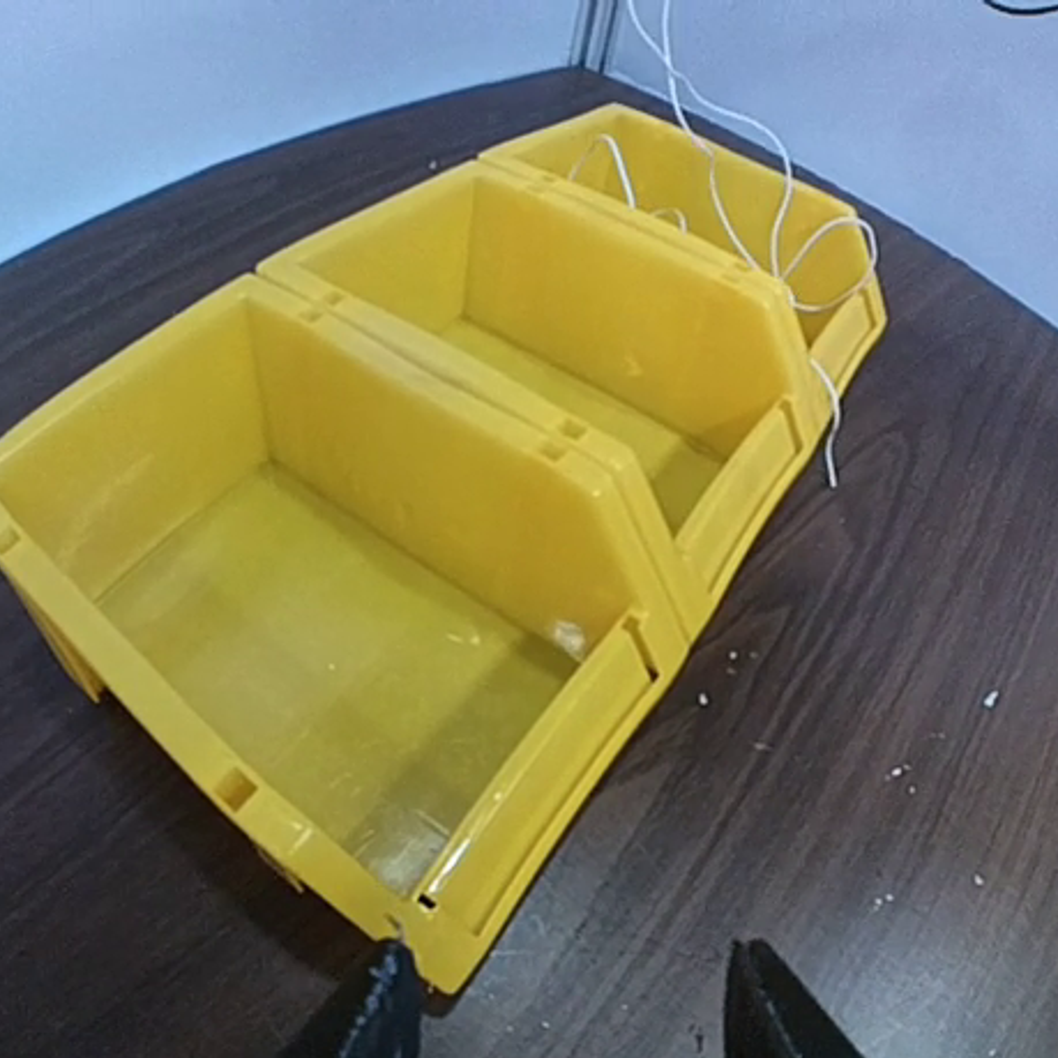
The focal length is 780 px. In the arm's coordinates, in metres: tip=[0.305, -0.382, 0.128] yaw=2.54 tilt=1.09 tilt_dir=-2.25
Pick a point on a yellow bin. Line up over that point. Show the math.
Yellow bin: pixel (372, 600)
Spot straight below the gripper: (501, 1033)
Error right in the image: about -0.050 m
Error up in the image: about 0.132 m
Image right, in the arm's axes = (cos(yaw), sin(yaw)) = (cos(2.54), sin(2.54)) = (-0.824, 0.566)
Image up, in the arm's axes = (-sin(yaw), cos(yaw)) = (-0.566, -0.824)
Move = error right * image right + error up * image up = -0.050 * (-0.824, 0.566) + 0.132 * (-0.566, -0.824) = (-0.034, -0.137) m
Goal = tip + move = (0.305, -0.382) + (-0.034, -0.137) = (0.271, -0.519) m
Distance to move = sqrt((-0.034)^2 + (-0.137)^2) = 0.141 m
Lined up before moving (within 0.02 m)? 0.141 >= 0.02, so no
